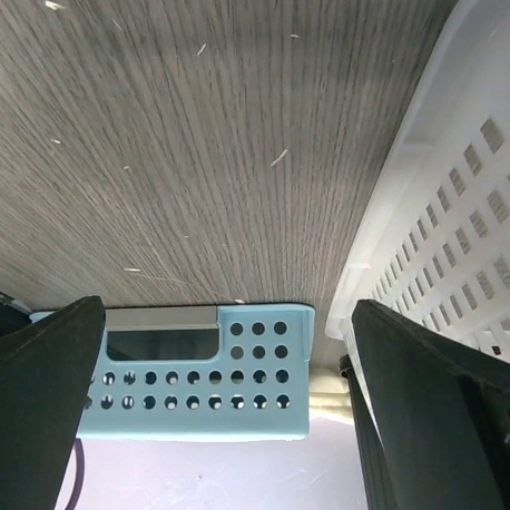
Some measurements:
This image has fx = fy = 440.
**Question:** Relative to the gripper, how far over to the left or right is the white bin at (x=476, y=243)? Say it as you would aloud.
**Answer:** three inches right

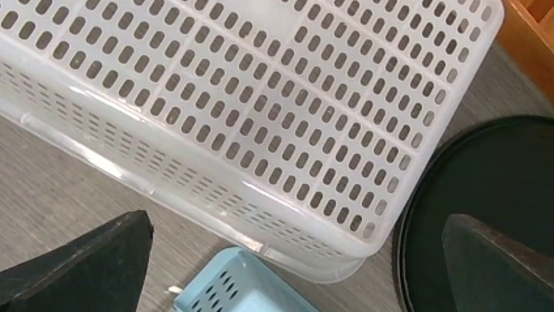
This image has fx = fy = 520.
**Question:** Relative to the gripper, how far over to the left or right is the large container at (x=207, y=20)? Say it as you would aloud.
**Answer:** two inches left

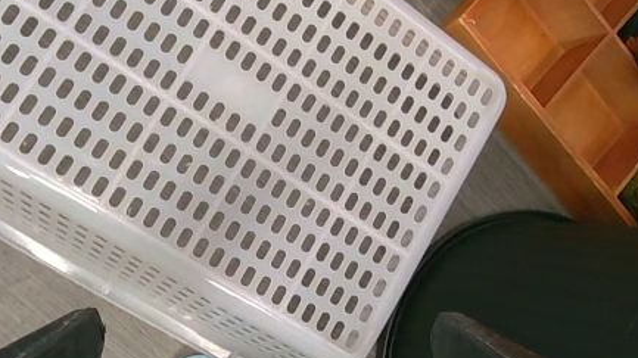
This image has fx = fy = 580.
**Question:** Relative to the gripper, how far over to the left or right is the large container at (x=158, y=90)? Say it as you would aloud.
**Answer:** two inches left

